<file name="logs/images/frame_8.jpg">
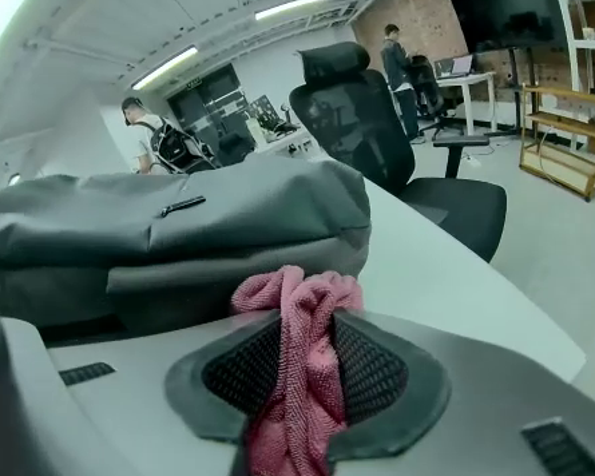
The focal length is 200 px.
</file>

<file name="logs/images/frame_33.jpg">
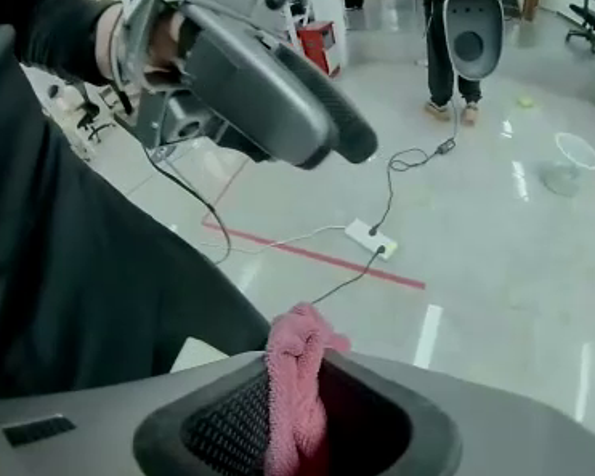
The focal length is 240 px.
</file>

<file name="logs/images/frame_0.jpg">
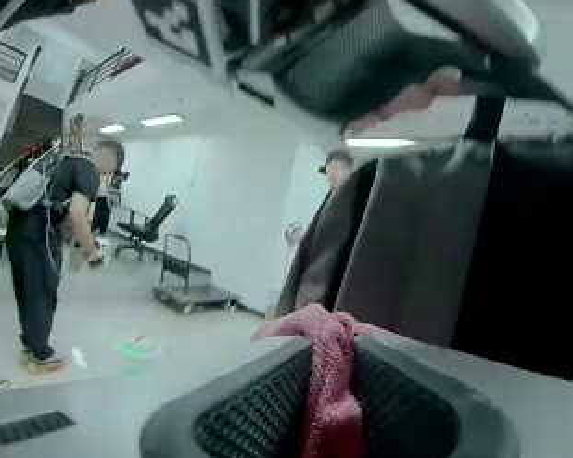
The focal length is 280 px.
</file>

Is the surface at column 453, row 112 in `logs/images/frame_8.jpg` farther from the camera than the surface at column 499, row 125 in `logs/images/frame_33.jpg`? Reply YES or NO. YES
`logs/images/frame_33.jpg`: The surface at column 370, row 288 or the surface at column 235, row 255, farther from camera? surface at column 235, row 255
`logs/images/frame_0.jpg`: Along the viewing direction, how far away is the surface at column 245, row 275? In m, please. 3.72
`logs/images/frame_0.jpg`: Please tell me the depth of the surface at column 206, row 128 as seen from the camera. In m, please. 4.59
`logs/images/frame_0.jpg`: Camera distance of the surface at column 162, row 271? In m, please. 3.37
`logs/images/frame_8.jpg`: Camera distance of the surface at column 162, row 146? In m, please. 1.35
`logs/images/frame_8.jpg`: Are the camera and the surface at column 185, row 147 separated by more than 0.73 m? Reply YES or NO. YES
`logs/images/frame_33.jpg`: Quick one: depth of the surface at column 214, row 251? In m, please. 1.29
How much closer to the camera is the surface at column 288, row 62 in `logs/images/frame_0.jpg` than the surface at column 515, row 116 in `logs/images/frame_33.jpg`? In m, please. 1.21
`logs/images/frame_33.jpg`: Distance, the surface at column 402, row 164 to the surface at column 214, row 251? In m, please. 1.18
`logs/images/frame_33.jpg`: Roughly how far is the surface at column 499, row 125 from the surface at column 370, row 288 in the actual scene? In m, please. 1.53
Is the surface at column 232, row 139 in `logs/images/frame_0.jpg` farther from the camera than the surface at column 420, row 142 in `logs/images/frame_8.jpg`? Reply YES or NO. YES
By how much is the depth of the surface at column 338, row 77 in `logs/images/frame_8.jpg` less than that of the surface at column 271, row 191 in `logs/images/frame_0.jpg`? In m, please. 3.05
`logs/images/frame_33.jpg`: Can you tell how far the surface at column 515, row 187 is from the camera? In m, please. 1.05
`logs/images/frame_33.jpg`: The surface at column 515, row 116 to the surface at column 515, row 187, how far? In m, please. 0.81
